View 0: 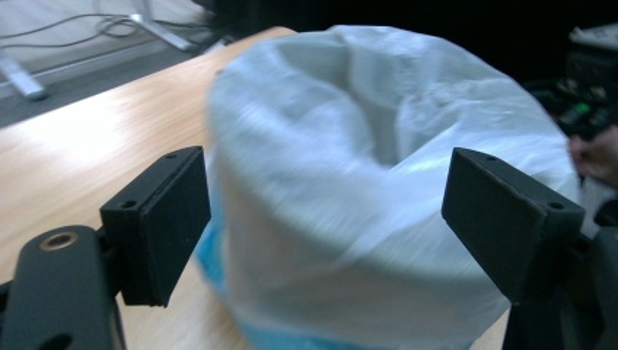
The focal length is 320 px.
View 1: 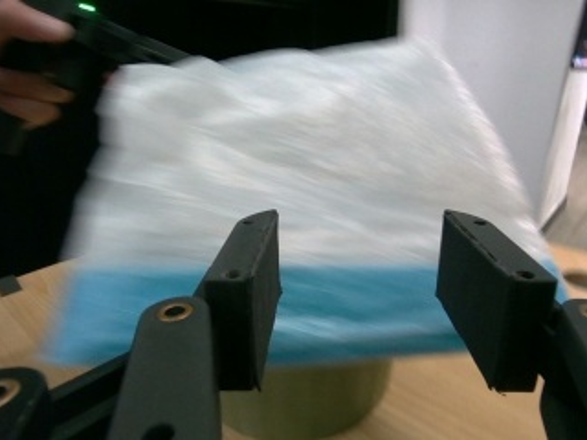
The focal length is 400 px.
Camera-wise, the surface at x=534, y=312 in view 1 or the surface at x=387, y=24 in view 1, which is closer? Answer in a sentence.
The nearer one is the surface at x=534, y=312 in view 1.
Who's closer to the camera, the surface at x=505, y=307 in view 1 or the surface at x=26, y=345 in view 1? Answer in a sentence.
The surface at x=505, y=307 in view 1 sits closer.
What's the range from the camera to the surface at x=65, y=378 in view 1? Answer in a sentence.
The surface at x=65, y=378 in view 1 sits about 13.8 inches away.
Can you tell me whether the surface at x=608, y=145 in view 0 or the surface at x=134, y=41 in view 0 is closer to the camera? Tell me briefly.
the surface at x=608, y=145 in view 0
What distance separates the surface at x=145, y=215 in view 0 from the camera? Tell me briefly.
Somewhere near 2.7 inches.
